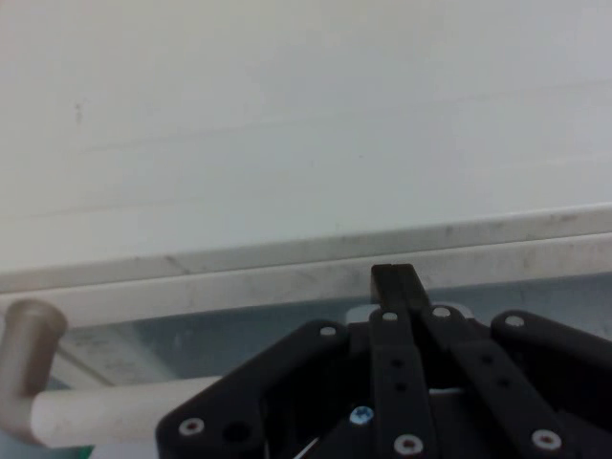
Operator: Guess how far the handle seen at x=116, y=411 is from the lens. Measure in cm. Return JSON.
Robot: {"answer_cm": 18.5}
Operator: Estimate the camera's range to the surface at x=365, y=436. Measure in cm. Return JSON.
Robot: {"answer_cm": 10.6}
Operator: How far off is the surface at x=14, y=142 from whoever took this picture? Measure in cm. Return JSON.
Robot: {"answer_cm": 22.2}
